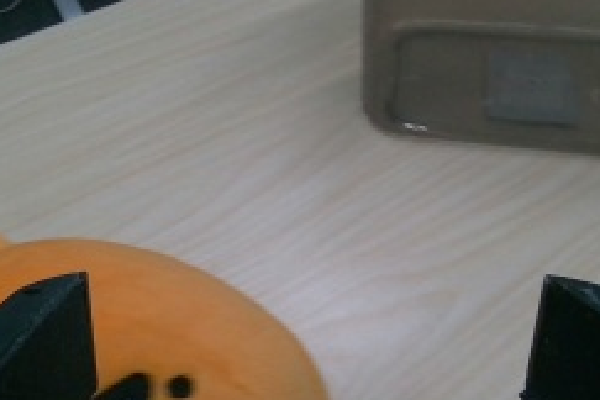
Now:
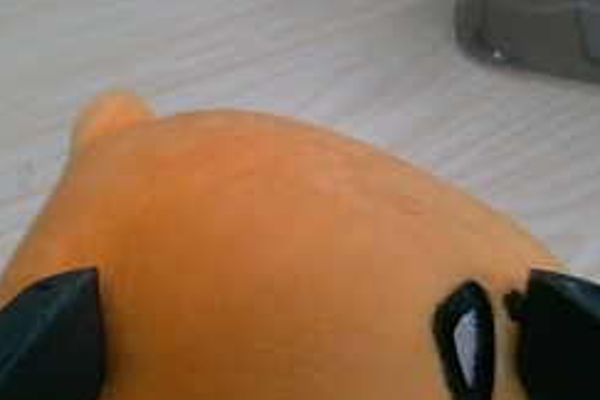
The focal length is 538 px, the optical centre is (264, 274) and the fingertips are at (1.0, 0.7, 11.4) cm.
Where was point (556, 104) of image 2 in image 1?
[453, 166]
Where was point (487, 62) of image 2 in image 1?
[392, 132]
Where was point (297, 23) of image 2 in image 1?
[226, 112]
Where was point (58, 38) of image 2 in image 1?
[22, 148]
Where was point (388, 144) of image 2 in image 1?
[291, 218]
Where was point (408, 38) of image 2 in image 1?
[325, 114]
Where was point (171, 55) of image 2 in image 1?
[113, 154]
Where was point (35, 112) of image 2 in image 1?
out of view
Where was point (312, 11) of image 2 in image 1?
[241, 98]
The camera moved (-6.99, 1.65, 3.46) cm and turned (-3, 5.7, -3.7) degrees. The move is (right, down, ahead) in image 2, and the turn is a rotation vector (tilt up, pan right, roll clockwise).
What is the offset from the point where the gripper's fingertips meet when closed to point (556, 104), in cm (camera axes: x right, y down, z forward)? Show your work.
Same point in image 1: (453, 166)
Lens distortion: small
With the camera's turn undone = (453, 166) rotated by (3, -5.7, 3.7) degrees = (404, 151)
Disparity in x = 404 - 556 = -152 px
Pixels from centre = 404 - 264 = 140 px
Depth = (focal length × move right - pixels from centre × move ahead) / disparity = (538 × (-6.99) - 140 × 3.46) / (-152) = (-3760.62 - 484.4) / (-152) = -4245.02 / (-152) = 27.9 cm
Right of the camera ≈ 15.3 cm
Down from the camera ≈ -8.9 cm
Offset = (right, down, depth) - fingertips = (15.3, -8.9, 27.9) - (1.0, 0.7, 11.4) = (14.3, -9.6, 16.5) cm
Between the fingers? no
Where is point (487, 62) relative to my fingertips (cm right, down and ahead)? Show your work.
Same point in image 1: (392, 132)
Lens distortion: small
With the camera's turn undone = (392, 132) rotated by (3, -5.7, 3.7) degrees = (348, 111)
Disparity in x = 348 - 487 = -139 px
Pixels from centre = 348 - 264 = 84 px
Depth = (focal length × move right - pixels from centre × move ahead) / disparity = (538 × (-6.99) - 84 × 3.46) / (-139) = (-3760.62 - 290.64) / (-139) = -4051.26 / (-139) = 29.1 cm
Right of the camera = (x - centre x) × depth / focal length = (487 - 264) × 29.1 / 538 = 12.1 cm
Down from the camera = (y - centre y) × depth / focal length = (62 - 274) × 29.1 / 538 = -11.5 cm
Offset = (right, down, depth) - fingertips = (12.1, -11.5, 29.1) - (1.0, 0.7, 11.4) = (11.1, -12.2, 17.7) cm
Between the fingers? no
